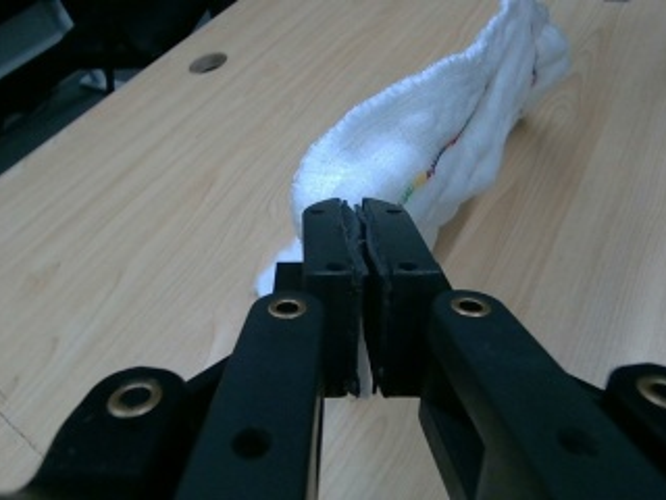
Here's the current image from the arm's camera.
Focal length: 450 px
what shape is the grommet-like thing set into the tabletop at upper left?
round
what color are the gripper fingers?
black
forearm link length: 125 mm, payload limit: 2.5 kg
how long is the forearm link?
125 mm
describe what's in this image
A black two-finger gripper is closed in front of a crumpled white cloth with a small multicolored marking, lying on a light wood-grain table.
camera to the spot at (381, 473) distance pls
about 8.8 inches
